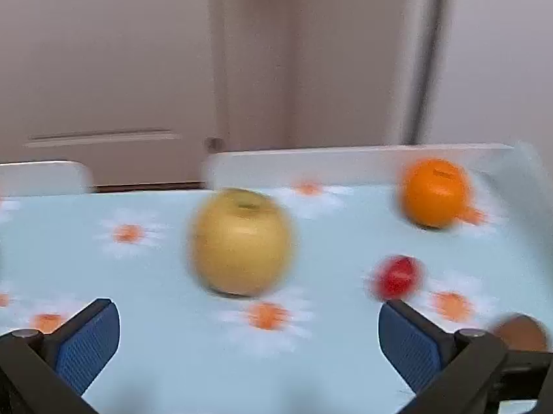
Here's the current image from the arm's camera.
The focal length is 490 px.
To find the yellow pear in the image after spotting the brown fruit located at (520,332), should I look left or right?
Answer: left
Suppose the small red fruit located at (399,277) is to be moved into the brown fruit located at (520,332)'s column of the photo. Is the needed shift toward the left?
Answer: no
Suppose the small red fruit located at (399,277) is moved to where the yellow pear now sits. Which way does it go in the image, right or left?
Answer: left
